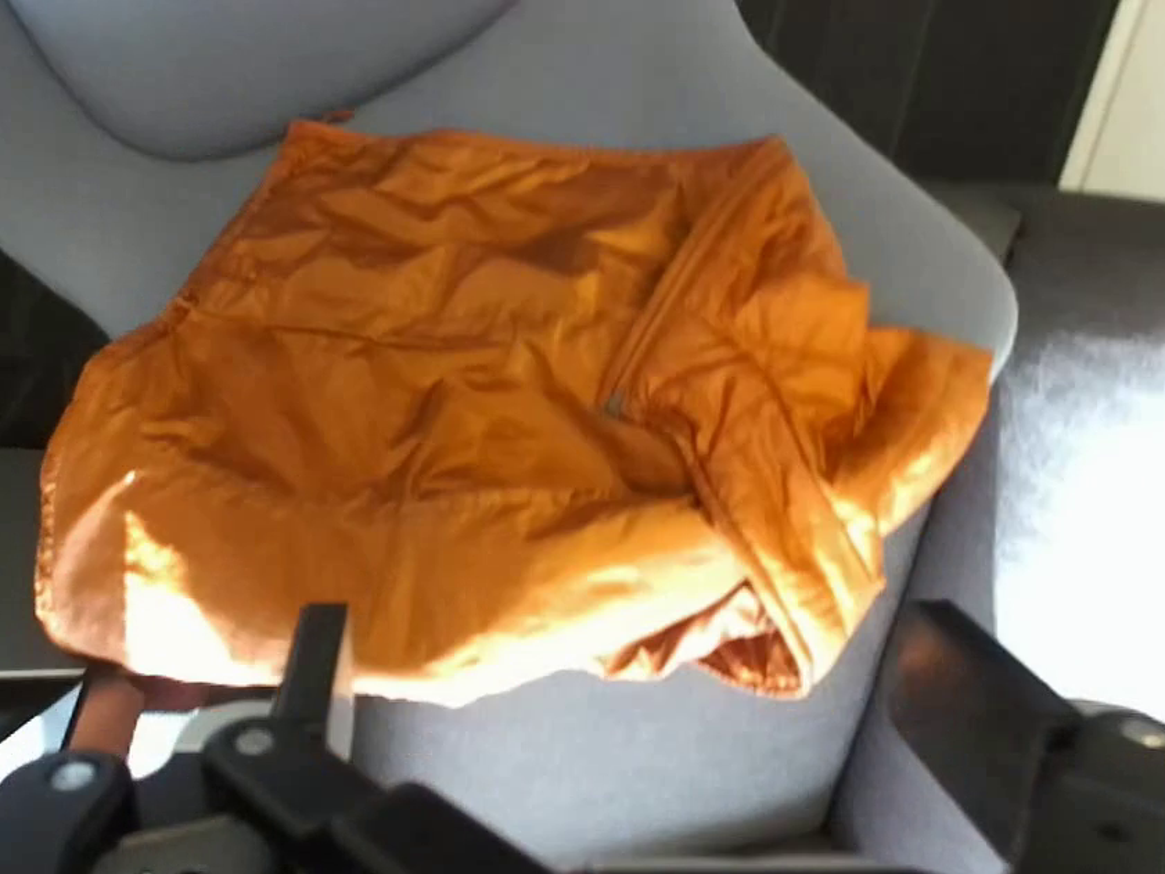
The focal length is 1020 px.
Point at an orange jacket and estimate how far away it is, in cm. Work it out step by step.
Position in the image: (516, 406)
Edges: (72, 402), (971, 432)
Apparent span = √((971 − 72)² + (432 − 402)²) = 900 px
Real span ≈ 56.1 cm
Distance from the camera = focal length × real span / apparent span = 1020 × 56.1 / 900 = 63.6 cm
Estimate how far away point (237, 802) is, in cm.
10.8
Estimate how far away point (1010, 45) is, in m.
1.684
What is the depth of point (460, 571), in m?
0.611
